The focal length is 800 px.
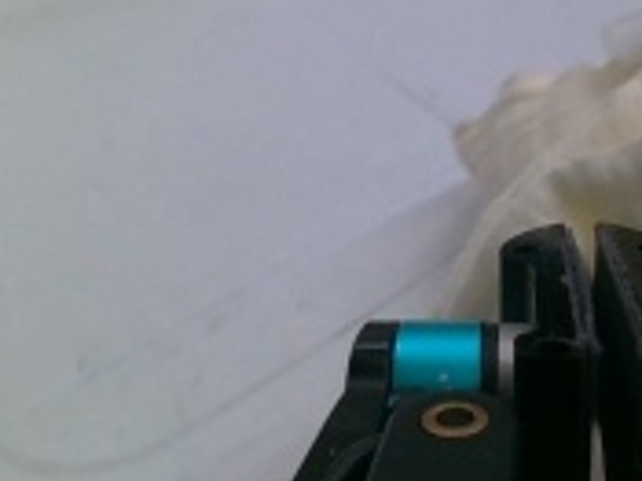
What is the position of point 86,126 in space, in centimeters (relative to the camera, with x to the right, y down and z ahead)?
(-6.4, -3.2, 24.5)

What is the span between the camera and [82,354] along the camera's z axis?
0.19 metres

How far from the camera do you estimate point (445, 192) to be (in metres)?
0.22

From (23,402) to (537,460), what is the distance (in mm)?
132

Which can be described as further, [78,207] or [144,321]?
[78,207]

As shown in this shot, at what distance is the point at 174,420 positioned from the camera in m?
0.17

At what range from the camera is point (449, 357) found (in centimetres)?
8.3

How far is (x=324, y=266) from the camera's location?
0.667 ft

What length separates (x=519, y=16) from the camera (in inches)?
11.35

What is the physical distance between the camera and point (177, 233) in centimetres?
21.4

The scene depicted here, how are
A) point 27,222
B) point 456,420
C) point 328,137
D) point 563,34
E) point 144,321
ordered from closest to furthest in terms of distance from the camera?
point 456,420 → point 144,321 → point 27,222 → point 328,137 → point 563,34

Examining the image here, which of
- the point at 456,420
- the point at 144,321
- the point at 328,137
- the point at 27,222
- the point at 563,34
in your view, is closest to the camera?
the point at 456,420

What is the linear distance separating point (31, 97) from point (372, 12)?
0.371 ft

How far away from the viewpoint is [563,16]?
0.29 meters

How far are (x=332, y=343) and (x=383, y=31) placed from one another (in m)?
0.14

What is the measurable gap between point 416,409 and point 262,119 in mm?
184

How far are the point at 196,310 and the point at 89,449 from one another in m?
0.04

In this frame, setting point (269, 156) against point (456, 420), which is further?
point (269, 156)

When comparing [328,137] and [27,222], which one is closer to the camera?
[27,222]

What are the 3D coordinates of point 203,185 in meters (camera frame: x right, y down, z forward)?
(-0.030, -0.015, 0.226)

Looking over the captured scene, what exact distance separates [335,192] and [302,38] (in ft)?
0.26

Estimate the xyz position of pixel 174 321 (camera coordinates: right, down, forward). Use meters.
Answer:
(-0.032, 0.018, 0.193)

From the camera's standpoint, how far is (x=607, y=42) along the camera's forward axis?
242mm
